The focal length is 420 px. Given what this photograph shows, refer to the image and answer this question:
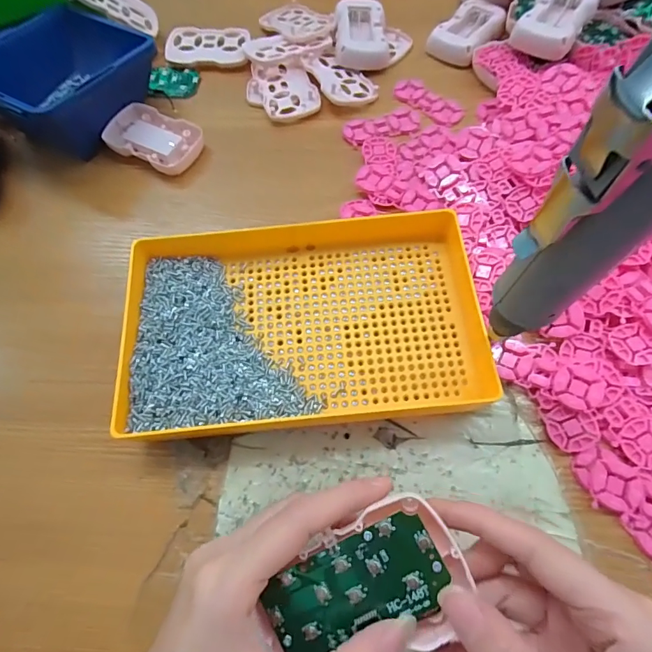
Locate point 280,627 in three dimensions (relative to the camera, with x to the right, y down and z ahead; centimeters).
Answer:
(-1.9, 12.3, 17.3)

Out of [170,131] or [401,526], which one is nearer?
[401,526]

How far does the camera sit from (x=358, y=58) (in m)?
0.421

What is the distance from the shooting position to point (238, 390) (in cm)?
28.6

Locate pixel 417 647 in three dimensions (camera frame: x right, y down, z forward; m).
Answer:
(0.035, 0.124, 0.163)

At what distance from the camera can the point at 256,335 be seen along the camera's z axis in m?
0.311

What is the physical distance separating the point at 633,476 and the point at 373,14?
474mm

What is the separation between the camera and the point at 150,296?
31.6 cm

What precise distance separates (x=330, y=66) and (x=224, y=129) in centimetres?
12.8

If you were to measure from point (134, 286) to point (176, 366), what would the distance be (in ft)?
0.229

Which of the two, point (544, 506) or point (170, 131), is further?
point (170, 131)

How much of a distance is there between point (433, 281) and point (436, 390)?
86 millimetres

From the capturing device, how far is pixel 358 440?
29.1 centimetres

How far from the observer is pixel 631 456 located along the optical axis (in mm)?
274

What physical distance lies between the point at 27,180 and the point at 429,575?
0.497 metres

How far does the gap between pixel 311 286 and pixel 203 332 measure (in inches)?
3.47

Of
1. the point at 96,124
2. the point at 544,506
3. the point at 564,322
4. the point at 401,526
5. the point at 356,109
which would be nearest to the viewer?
the point at 401,526

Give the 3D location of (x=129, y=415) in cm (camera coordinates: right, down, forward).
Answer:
(-12.8, 5.8, 27.4)

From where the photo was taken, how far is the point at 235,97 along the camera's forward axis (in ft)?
1.394

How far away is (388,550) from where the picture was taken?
0.170m

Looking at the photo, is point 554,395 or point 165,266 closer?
point 554,395

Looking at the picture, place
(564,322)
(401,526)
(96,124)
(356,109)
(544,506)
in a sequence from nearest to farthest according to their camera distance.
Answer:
1. (401,526)
2. (544,506)
3. (564,322)
4. (96,124)
5. (356,109)

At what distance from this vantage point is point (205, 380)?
0.286 meters
